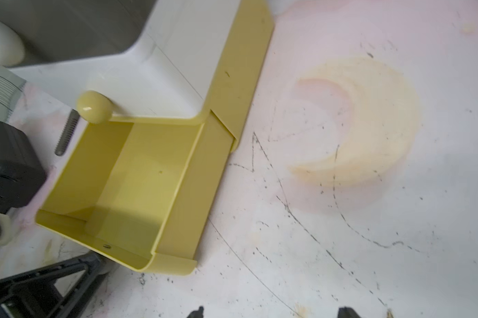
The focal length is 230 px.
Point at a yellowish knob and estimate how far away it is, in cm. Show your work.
Location: (95, 105)
Edge pixels: (85, 119), (103, 95)
Size in pixels = √((103 - 85)² + (119 - 95)²) = 30 px
Real size ≈ 2.7 cm
Distance from the camera = focal length × real size / size in pixels = 230 × 2.7 / 30 = 20.7 cm
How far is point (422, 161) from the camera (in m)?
0.207
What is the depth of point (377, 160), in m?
0.222
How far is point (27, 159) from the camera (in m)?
0.404
